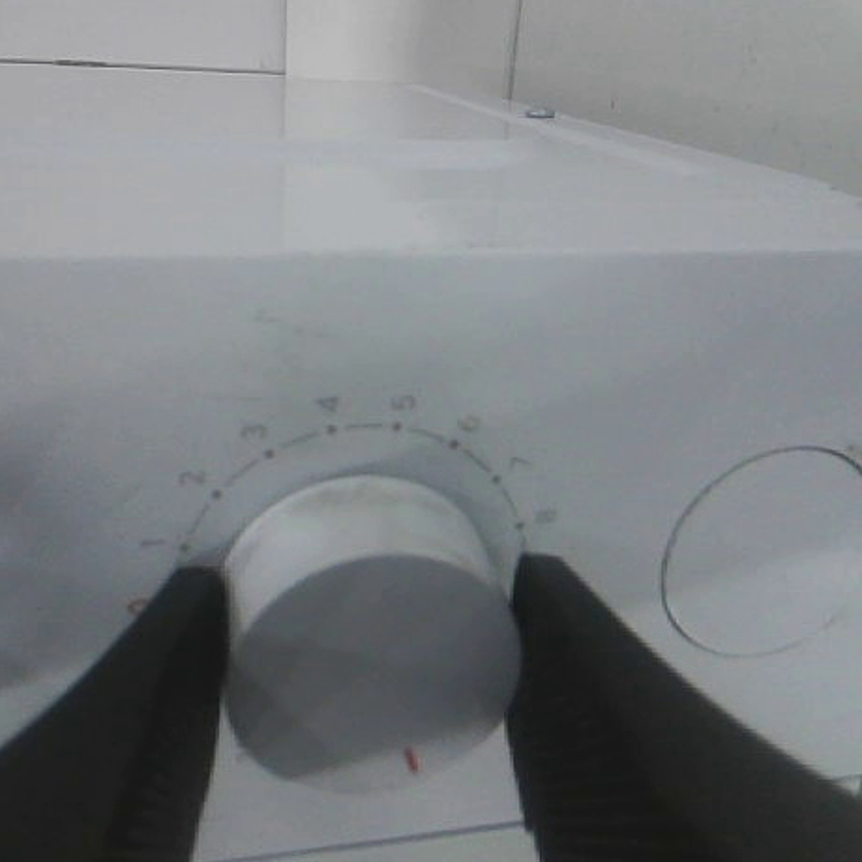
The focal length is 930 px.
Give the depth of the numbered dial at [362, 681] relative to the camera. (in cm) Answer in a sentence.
The depth of the numbered dial at [362, 681] is 10.8 centimeters.

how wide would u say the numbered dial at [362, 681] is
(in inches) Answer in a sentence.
The physical width of the numbered dial at [362, 681] comes out to 1.3 inches.

